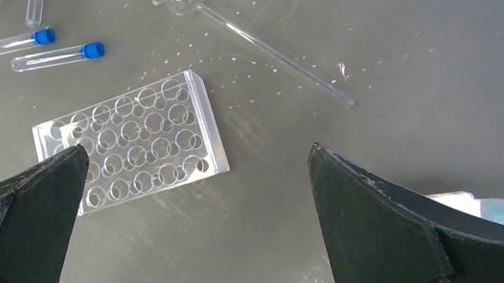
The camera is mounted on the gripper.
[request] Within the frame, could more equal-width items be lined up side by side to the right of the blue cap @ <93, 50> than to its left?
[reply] yes
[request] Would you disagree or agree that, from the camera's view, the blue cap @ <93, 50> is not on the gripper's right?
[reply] agree
